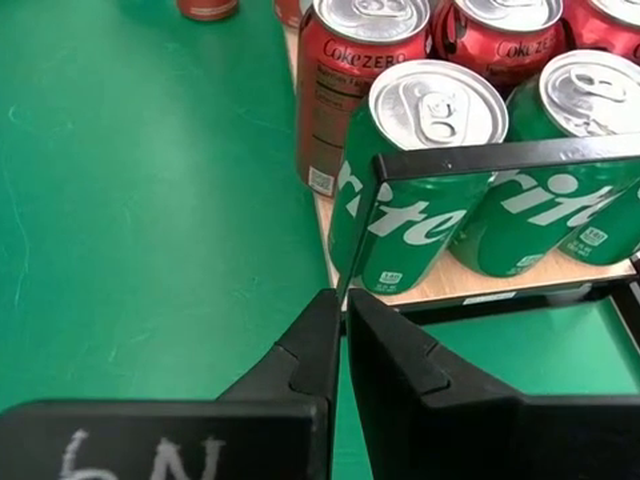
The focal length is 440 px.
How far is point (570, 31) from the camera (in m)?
0.21
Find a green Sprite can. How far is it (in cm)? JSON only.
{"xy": [432, 107], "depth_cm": 16.7}
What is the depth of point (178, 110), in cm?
38.1
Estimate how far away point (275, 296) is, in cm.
30.2
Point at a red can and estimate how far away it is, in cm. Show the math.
Pixel: (494, 34)
Edges: (435, 46), (555, 46)
Span in pixels = 555 - 435 = 120 px
True span ≈ 5.6 cm
Distance from the camera = focal length × true span / span in pixels = 440 × 5.6 / 120 = 20.5 cm
